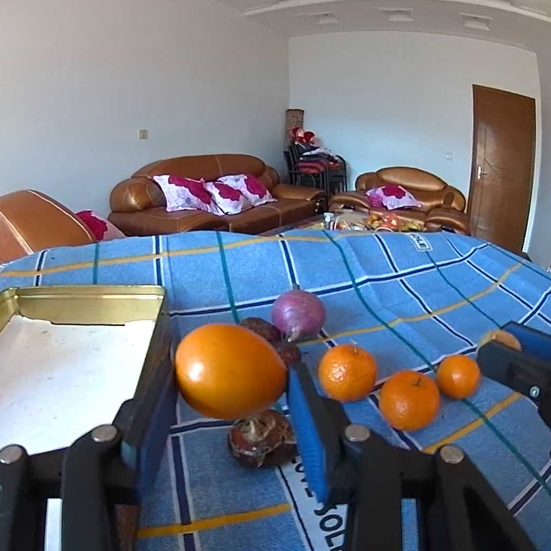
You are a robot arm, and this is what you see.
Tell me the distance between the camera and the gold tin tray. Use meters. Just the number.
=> 0.315
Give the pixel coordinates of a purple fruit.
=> (x=298, y=313)
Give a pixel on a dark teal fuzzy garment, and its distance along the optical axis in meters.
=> not in this picture
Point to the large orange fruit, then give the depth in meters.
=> (x=230, y=371), 0.104 meters
